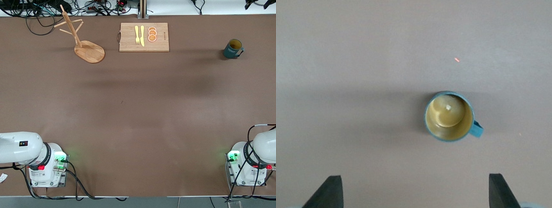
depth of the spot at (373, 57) The depth is 503 mm.
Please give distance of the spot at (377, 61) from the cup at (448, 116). Around 180 mm, point to point.
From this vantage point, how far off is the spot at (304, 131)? Depth: 538 mm.
